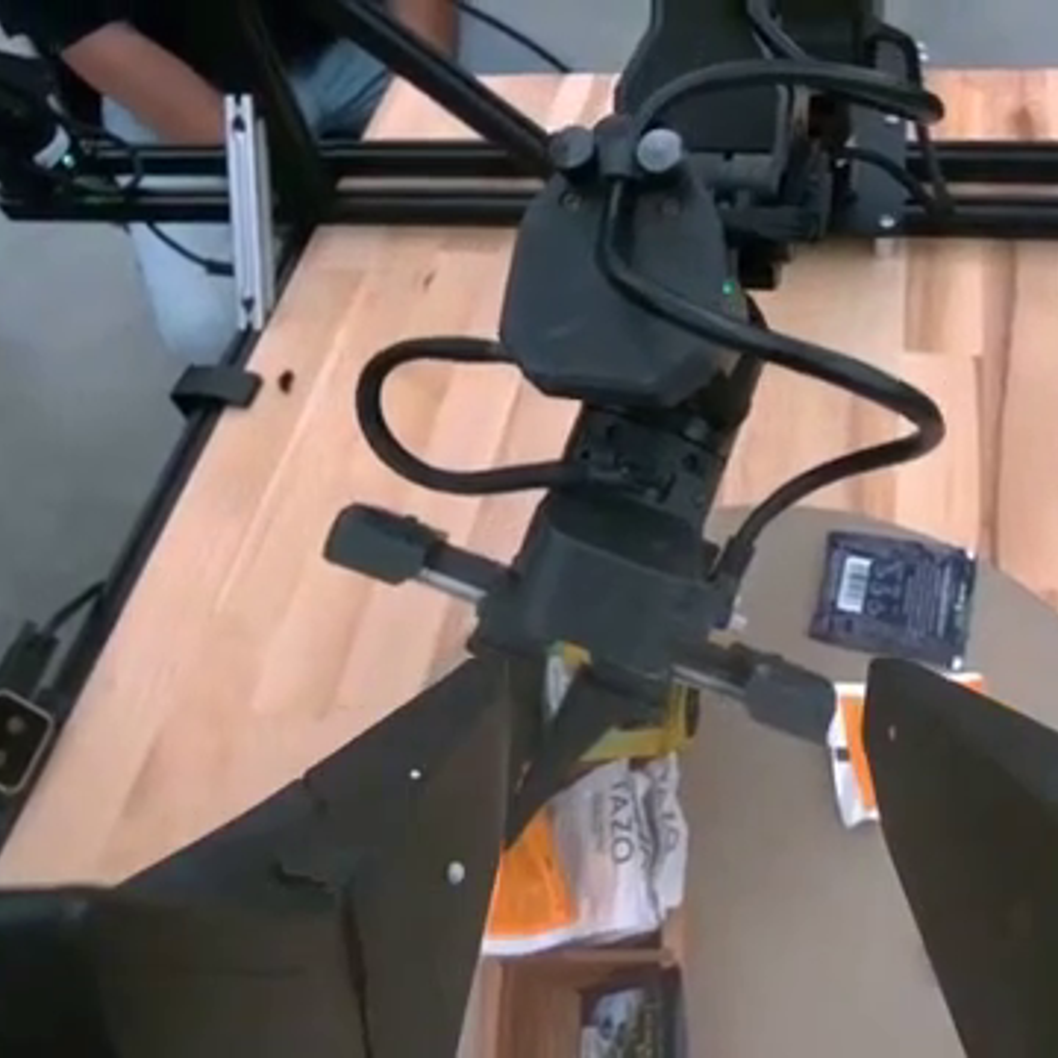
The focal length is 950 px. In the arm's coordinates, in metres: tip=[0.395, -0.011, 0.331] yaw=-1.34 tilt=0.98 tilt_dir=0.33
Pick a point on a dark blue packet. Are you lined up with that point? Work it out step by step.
Dark blue packet: pixel (894, 583)
Going straight down, the gripper lands at: (747, 1054)
Offset right in the image ≈ 0.090 m
Offset up in the image ≈ 0.210 m
Image right, in the arm's axes = (cos(yaw), sin(yaw)) = (cos(-1.34), sin(-1.34)) = (0.229, -0.973)
Image up, in the arm's axes = (-sin(yaw), cos(yaw)) = (0.973, 0.229)
Move = offset right · image right + offset up · image up = 0.090 · (0.229, -0.973) + 0.210 · (0.973, 0.229) = (0.225, -0.039) m
New position = tip + move = (0.395, -0.011) + (0.225, -0.039) = (0.620, -0.050) m
Distance to move = √(0.225² + (-0.039)²) = 0.228 m
Lined up (within 0.02 m)? 0.228 ≥ 0.02, so no
